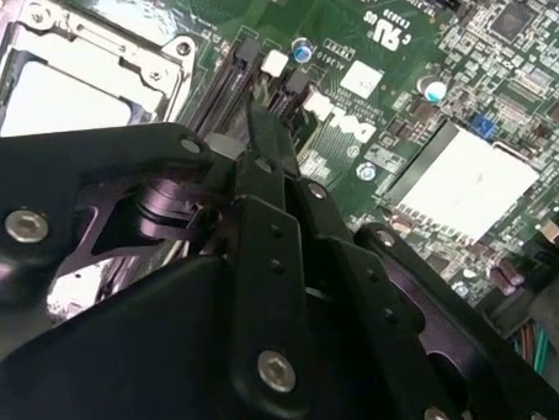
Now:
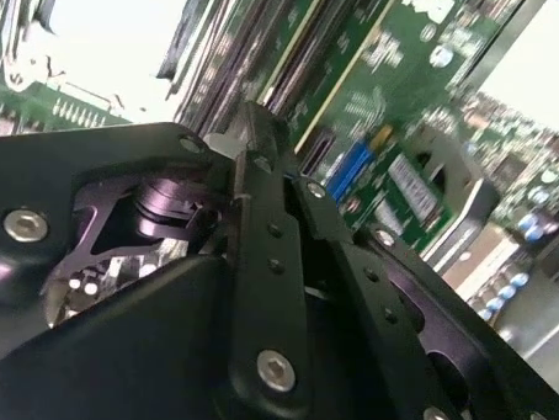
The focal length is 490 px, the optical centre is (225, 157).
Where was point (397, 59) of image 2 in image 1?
[325, 173]
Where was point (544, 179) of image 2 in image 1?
[466, 274]
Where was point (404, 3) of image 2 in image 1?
[332, 125]
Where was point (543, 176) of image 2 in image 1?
[465, 272]
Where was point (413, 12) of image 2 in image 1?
[340, 134]
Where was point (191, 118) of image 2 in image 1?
hidden
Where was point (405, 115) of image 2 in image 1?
hidden
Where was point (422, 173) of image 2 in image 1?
hidden
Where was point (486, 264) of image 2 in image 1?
hidden
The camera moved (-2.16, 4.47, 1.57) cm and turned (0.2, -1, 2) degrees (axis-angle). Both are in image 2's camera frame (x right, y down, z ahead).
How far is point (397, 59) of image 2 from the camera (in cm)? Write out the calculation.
In image 1: (325, 173)
Lens distortion: small
With the camera's turn undone = (325, 173) rotated by (-0.2, 1, -2) degrees = (334, 171)
Disparity in y = 171 - 59 = 112 px
Pixels from centre = 171 - 157 = 14 px
Depth = (focal length * move down - pixels from centre * move ahead) / disparity = (490 * 4.47 - 14 * 1.57) / 112 = (2190.3 - 21.98) / 112 = 2168.32 / 112 = 19.4 cm
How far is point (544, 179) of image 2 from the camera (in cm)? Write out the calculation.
In image 1: (466, 274)
Lens distortion: small
With the camera's turn undone = (466, 274) rotated by (-0.2, 1, -2) degrees = (481, 268)
Disparity in y = 268 - 179 = 89 px
Pixels from centre = 268 - 157 = 111 px
Depth = (focal length * move down - pixels from centre * move ahead) / disparity = (490 * 4.47 - 111 * 1.57) / 89 = (2190.3 - 174.27) / 89 = 2016.03 / 89 = 22.7 cm
